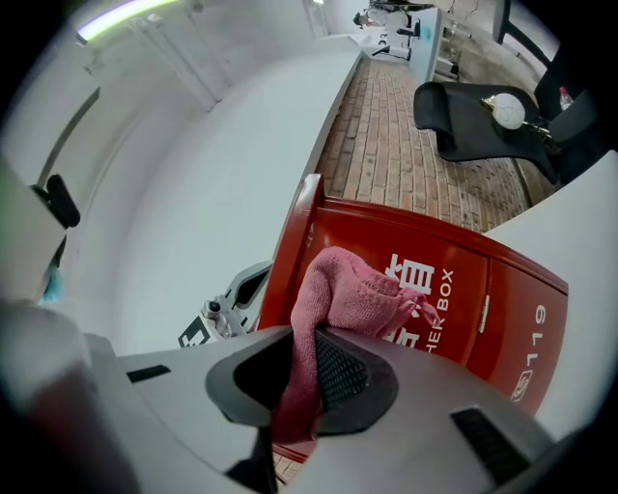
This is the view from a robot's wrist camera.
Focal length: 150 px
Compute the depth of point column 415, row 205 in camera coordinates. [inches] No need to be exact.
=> Around 20in.
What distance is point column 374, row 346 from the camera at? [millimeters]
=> Around 69mm.
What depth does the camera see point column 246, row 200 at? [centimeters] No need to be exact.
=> Around 52cm.
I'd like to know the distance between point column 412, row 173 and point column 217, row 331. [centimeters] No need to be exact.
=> Around 86cm.
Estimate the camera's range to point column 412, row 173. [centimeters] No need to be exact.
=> Around 53cm.
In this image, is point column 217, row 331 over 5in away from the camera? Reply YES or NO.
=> YES.
